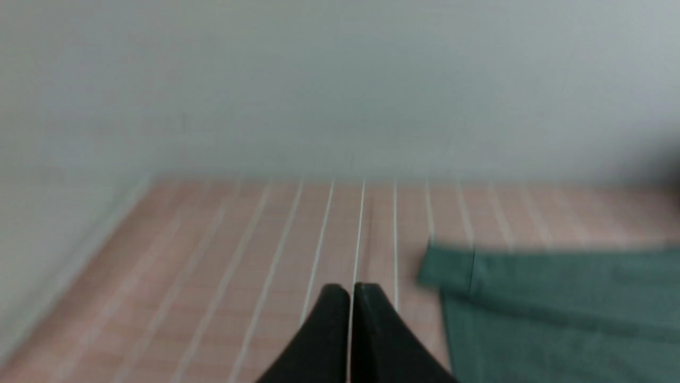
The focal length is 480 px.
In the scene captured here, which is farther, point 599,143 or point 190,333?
point 599,143

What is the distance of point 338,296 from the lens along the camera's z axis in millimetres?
105

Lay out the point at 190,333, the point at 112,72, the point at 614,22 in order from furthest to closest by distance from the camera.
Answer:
the point at 112,72
the point at 614,22
the point at 190,333

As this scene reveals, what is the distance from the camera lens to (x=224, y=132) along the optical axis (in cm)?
71.7

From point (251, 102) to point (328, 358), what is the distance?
2.086 ft

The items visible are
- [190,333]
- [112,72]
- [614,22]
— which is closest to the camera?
[190,333]

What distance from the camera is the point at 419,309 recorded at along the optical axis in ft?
1.672

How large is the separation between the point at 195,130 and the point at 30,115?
0.807 ft

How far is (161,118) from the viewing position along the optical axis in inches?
27.88

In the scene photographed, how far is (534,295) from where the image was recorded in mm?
519

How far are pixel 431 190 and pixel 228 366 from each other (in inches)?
16.12

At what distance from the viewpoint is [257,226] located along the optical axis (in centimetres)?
64.9

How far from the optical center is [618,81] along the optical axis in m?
0.619

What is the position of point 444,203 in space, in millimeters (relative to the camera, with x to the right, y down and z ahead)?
(150, 8, 698)

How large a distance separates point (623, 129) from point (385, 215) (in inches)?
13.58

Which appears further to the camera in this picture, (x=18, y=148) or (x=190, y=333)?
(x=18, y=148)

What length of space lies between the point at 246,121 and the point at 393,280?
1.065ft

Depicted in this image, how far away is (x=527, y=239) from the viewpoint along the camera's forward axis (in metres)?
0.620

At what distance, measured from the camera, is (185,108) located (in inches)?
27.35

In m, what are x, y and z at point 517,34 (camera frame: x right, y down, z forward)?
(0.216, -0.201, 0.594)

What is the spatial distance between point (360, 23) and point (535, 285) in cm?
37.5

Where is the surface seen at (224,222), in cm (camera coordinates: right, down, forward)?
(-16.0, 3.4, 65.5)

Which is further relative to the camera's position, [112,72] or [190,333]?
[112,72]
